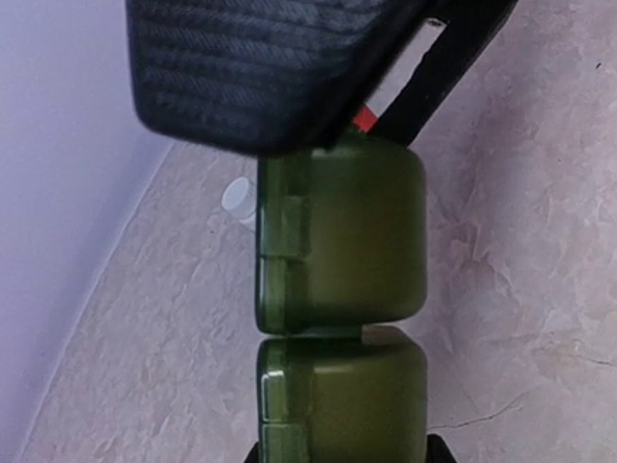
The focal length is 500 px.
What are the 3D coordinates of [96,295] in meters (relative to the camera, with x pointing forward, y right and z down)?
(0.601, -0.273, 0.084)

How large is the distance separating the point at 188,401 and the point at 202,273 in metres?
0.125

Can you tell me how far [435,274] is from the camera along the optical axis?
11.63 inches

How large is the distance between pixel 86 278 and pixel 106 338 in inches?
5.83

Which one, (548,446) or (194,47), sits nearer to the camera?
(194,47)

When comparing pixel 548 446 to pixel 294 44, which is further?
pixel 548 446

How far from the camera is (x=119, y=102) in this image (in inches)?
25.37

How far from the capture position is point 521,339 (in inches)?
9.41

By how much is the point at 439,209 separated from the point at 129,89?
509mm

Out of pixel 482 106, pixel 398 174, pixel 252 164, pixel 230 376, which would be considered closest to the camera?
pixel 398 174

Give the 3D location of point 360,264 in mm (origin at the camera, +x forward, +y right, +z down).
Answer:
(65, 7, 4)

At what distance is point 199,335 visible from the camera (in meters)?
0.419

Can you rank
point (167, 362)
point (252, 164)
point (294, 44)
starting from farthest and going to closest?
point (252, 164), point (167, 362), point (294, 44)

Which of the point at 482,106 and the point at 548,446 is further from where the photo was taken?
the point at 482,106

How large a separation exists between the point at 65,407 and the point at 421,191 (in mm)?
594

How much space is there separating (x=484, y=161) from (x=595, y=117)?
0.257ft

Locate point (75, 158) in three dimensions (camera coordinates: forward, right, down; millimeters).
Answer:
(615, -313, -94)

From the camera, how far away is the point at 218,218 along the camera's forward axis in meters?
0.491

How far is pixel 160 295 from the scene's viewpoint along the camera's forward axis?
0.494 metres

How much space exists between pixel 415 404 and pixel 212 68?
51 mm

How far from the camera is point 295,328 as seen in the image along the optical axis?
6.6 centimetres

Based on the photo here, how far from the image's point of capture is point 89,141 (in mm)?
626

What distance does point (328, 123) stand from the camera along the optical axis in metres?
0.050
